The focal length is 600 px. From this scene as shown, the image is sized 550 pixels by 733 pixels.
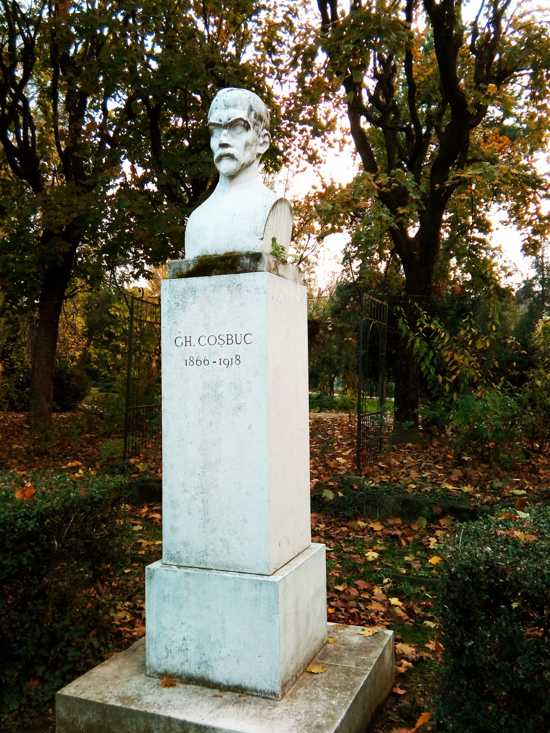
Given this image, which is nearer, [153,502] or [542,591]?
[542,591]

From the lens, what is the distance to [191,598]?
3.12m

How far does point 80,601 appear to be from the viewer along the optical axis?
3.64m

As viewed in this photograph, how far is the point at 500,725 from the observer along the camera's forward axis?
2.32 meters

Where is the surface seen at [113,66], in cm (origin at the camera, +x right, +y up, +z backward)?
(-252, 468, -935)

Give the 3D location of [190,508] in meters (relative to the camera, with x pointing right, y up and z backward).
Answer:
(-0.45, -0.76, -3.19)

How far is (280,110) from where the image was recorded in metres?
11.1

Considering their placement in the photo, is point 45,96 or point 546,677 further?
point 45,96

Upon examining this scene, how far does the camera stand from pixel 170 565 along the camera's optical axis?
10.6 ft

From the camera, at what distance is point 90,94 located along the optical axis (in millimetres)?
10530

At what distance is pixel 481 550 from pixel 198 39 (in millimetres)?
9663

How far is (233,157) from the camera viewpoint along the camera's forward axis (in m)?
3.35

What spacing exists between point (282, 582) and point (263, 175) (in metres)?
12.9

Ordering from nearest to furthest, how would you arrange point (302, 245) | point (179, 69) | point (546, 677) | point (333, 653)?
point (546, 677), point (333, 653), point (179, 69), point (302, 245)

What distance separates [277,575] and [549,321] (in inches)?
331

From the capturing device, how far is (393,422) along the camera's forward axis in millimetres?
10278

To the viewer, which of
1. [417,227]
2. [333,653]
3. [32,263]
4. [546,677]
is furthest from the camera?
[417,227]

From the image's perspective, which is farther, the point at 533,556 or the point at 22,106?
the point at 22,106

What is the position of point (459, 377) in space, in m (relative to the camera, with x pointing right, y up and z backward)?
(2.97, -0.18, -9.67)

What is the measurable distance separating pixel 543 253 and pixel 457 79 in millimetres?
21012

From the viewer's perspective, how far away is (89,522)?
3.74 m

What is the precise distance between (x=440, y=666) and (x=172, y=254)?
8673 millimetres

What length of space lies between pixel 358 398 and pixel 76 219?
20.8ft
